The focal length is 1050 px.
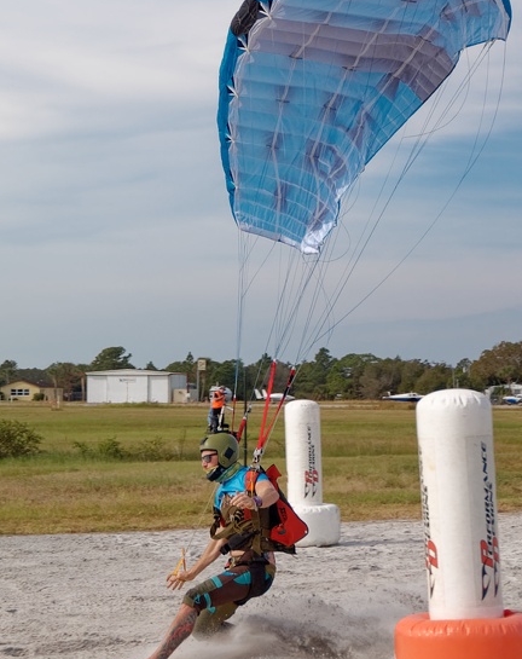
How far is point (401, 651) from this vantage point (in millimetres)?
5741

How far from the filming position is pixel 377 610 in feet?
26.9

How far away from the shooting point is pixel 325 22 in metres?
9.19

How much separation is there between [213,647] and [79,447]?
24689 mm

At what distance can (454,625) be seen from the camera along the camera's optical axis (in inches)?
219

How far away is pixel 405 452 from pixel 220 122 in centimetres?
2291

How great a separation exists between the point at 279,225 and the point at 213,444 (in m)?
5.15

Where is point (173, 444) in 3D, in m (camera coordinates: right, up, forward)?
(-2.84, -3.73, 34.18)

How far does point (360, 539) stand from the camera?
523 inches

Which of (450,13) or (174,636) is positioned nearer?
(174,636)

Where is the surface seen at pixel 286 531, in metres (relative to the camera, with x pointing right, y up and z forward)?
(0.17, -1.31, 6.83)

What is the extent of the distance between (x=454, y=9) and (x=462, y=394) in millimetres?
4424

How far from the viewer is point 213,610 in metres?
6.66

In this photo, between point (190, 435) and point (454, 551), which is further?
point (190, 435)

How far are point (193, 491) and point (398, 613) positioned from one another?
1241 centimetres

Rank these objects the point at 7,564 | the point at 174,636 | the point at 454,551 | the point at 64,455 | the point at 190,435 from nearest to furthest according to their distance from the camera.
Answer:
the point at 454,551
the point at 174,636
the point at 7,564
the point at 64,455
the point at 190,435

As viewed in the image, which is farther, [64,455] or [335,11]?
[64,455]

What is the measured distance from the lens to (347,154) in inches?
416

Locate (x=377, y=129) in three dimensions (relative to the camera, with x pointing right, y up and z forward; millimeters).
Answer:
(1166, 1994, 10484)

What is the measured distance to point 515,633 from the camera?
18.1 ft

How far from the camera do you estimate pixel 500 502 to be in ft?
57.2

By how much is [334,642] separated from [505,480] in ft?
48.2

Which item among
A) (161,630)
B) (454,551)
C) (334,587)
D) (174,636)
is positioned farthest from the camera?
(334,587)
